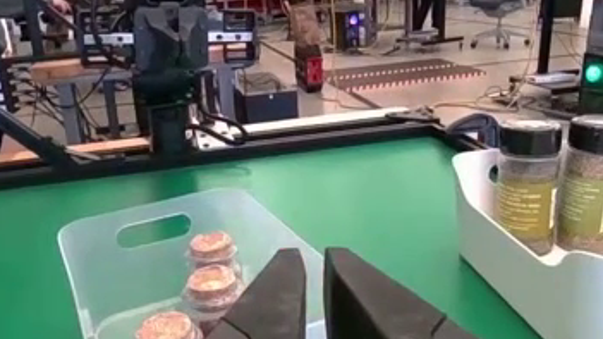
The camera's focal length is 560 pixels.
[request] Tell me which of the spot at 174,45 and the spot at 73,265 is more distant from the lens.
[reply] Checking the spot at 174,45 against the spot at 73,265, the farther from the camera turns out to be the spot at 174,45.
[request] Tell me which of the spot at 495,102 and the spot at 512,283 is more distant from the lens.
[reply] Checking the spot at 495,102 against the spot at 512,283, the farther from the camera turns out to be the spot at 495,102.
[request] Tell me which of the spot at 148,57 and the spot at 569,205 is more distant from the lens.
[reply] Checking the spot at 148,57 against the spot at 569,205, the farther from the camera turns out to be the spot at 148,57.
